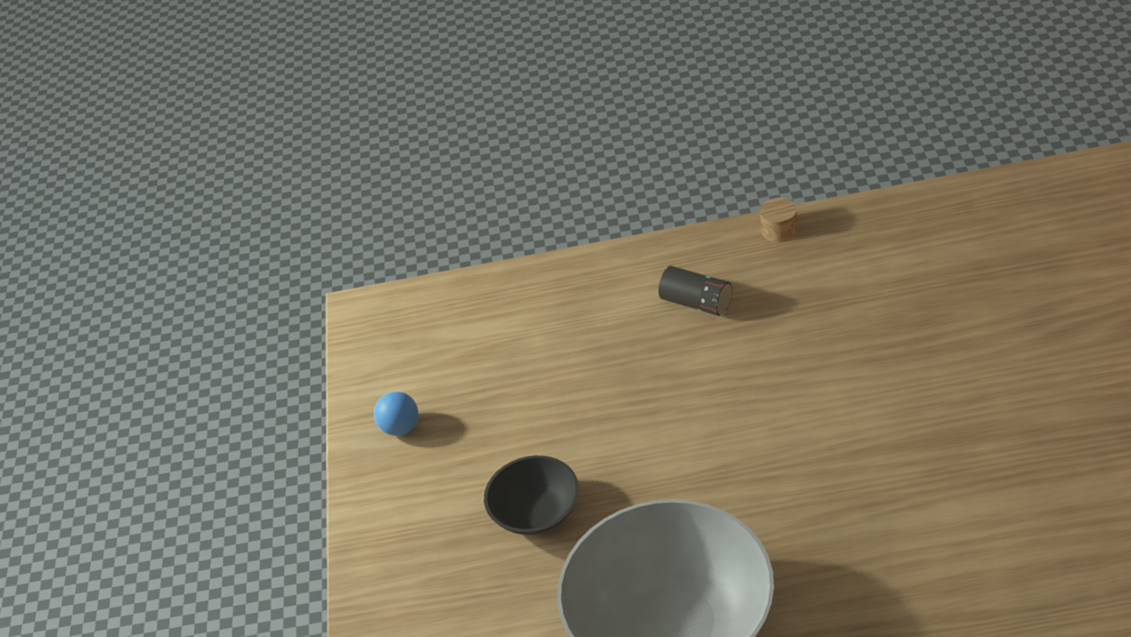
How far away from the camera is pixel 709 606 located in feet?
4.166

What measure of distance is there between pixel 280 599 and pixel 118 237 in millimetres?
972

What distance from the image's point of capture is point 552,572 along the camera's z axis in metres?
1.321

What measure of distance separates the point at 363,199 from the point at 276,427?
22.07 inches

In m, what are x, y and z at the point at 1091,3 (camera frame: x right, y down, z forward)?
(1.013, -0.606, 3.098)

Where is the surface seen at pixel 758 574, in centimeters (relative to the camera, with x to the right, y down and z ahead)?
(15.0, 19.8, 124.6)

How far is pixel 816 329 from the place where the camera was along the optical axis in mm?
1466

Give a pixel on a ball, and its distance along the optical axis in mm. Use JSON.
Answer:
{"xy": [396, 413], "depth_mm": 1426}

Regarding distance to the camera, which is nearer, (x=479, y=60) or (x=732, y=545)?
(x=732, y=545)

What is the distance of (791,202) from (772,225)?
1.26 inches

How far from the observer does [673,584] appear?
4.232 feet

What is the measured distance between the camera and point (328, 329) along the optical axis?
5.136 feet

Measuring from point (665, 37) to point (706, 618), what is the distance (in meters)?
2.129

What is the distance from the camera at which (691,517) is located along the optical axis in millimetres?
1289

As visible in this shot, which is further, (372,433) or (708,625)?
(372,433)

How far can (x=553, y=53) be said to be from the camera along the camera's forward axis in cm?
325.3

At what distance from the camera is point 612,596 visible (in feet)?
4.211

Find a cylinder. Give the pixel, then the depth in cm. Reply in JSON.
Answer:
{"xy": [779, 219], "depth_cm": 153.8}
